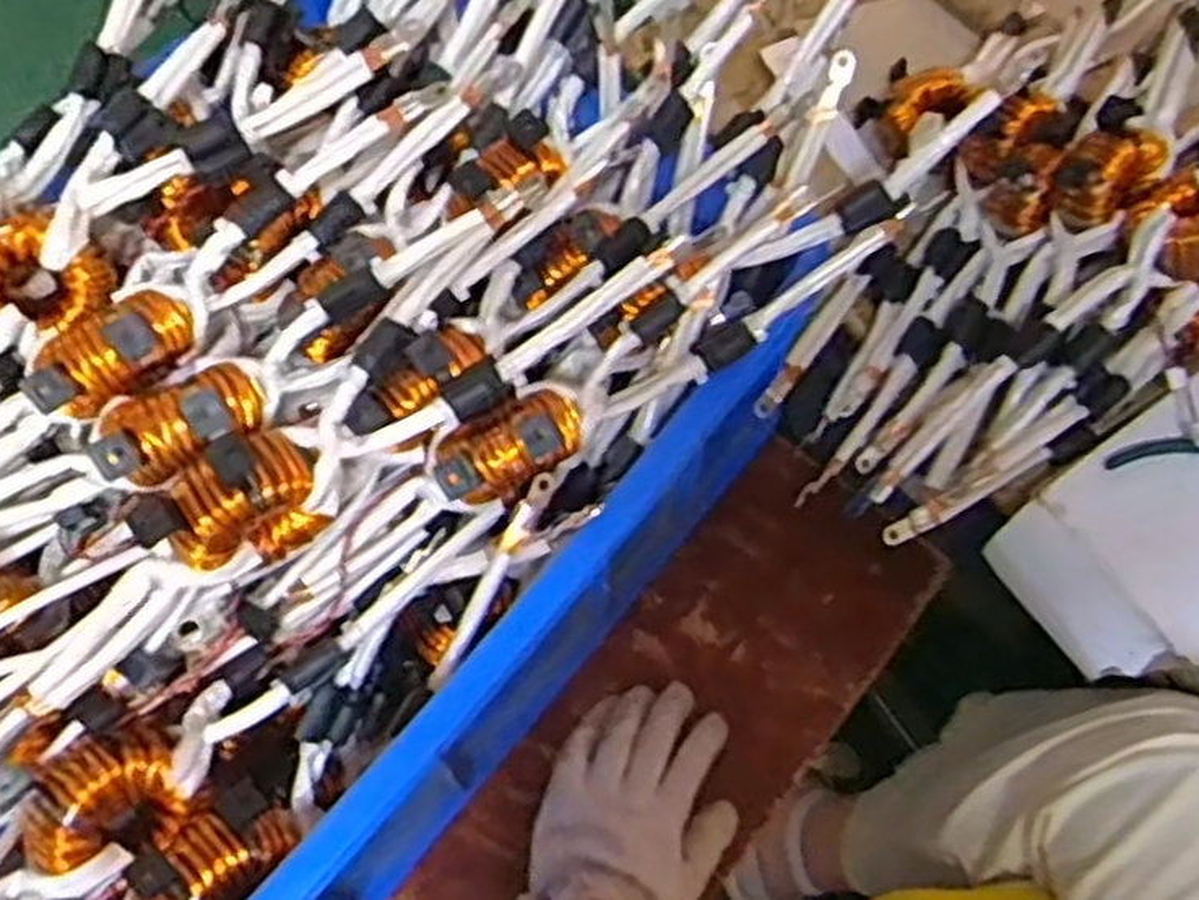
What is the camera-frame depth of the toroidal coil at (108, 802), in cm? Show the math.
Edge pixels: (21, 836), (175, 748)
True size parallel to the image plane ≈ 8.5 cm
Size in the image = √((175 − 21)² + (836 − 748)²) = 177 px
Focal length ≈ 1050 px
Depth = focal length × true size / size in the image = 1050 × 8.5 / 177 = 50.4 cm
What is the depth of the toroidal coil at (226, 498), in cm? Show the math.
Edge pixels: (124, 519), (315, 485)
True size parallel to the image plane ≈ 9.3 cm
Size in the image = √((315 − 124)² + (519 − 485)²) = 194 px
Depth = focal length × true size / size in the image = 1050 × 9.3 / 194 = 50.3 cm
